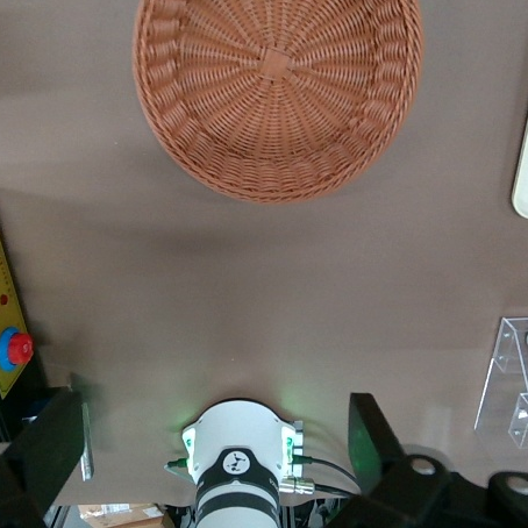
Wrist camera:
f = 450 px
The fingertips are 425 millimeters off the work surface.
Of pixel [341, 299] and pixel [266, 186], pixel [341, 299] is lower.
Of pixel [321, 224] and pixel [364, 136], pixel [364, 136] is higher.
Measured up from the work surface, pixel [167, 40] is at 28 millimeters.
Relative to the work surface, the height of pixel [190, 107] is 15 millimeters.
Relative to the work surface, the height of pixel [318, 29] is 15 millimeters.
